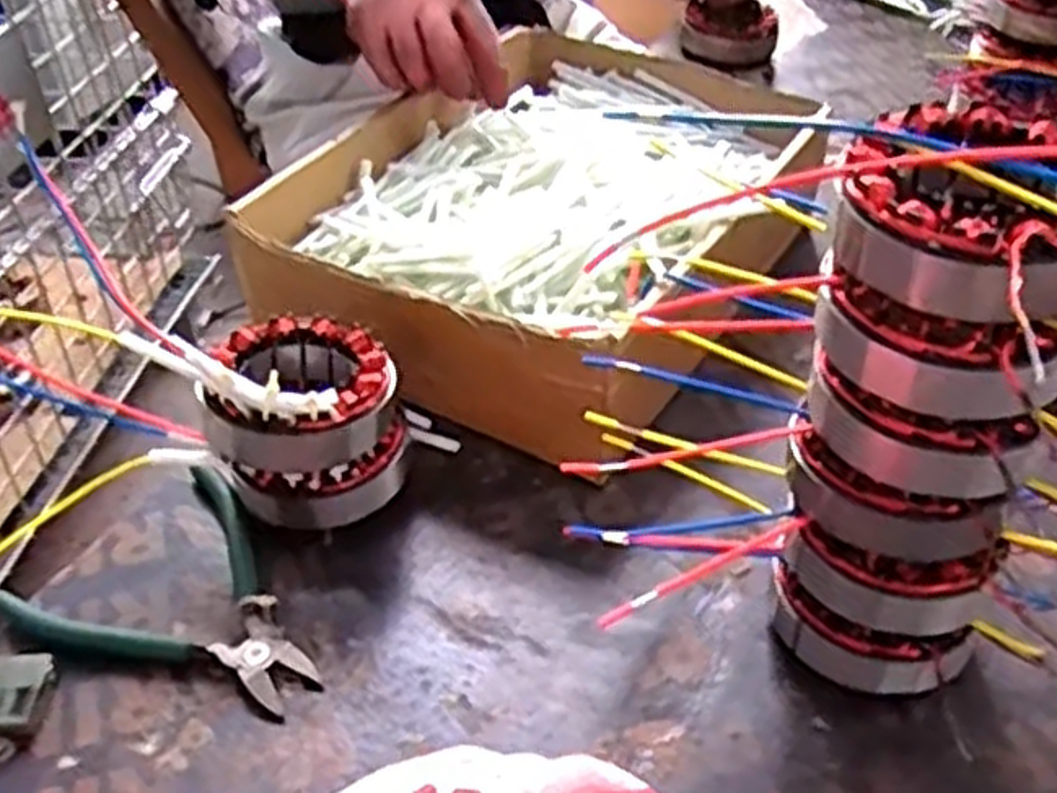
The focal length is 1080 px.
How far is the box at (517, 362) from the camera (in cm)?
66.4
